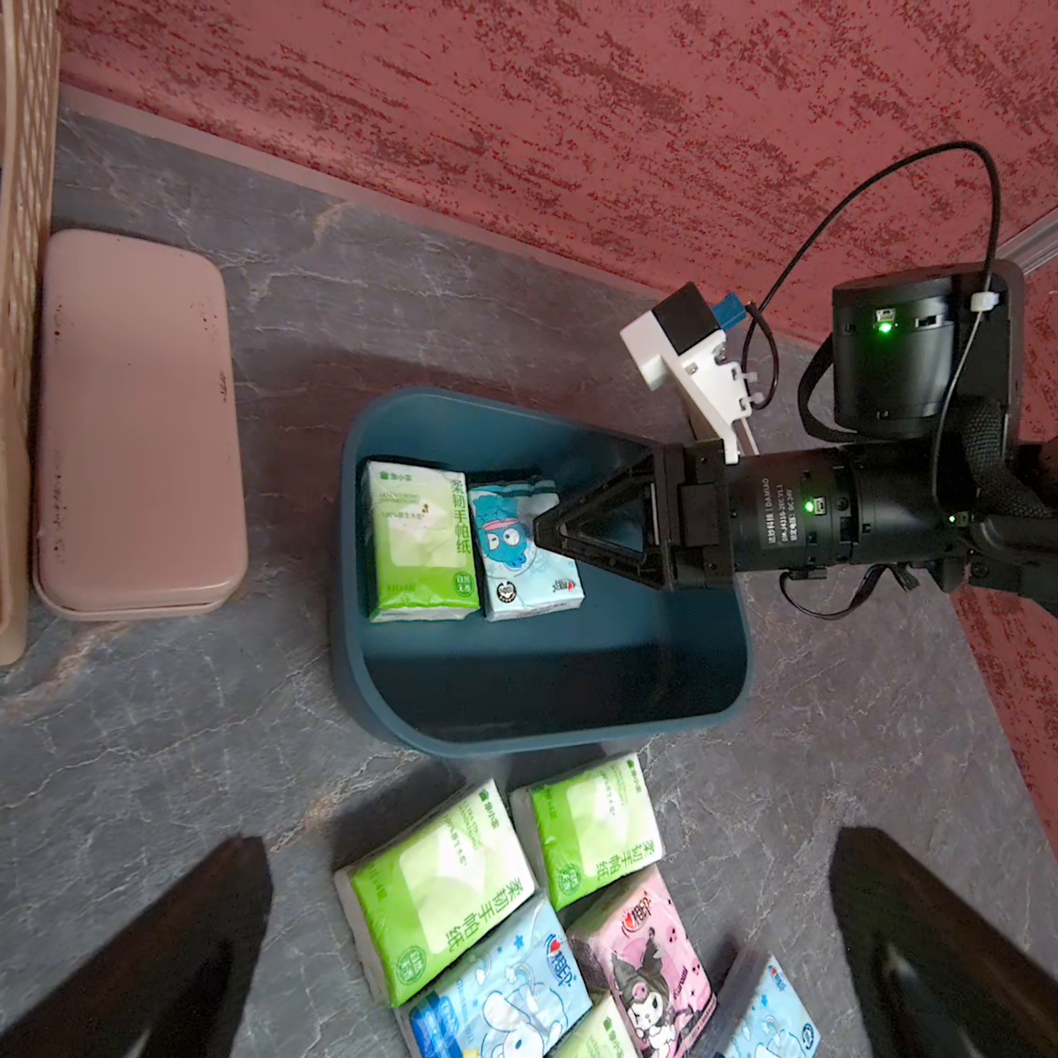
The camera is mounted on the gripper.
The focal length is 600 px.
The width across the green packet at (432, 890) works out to 53 mm.
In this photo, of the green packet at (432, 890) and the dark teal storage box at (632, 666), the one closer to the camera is the green packet.
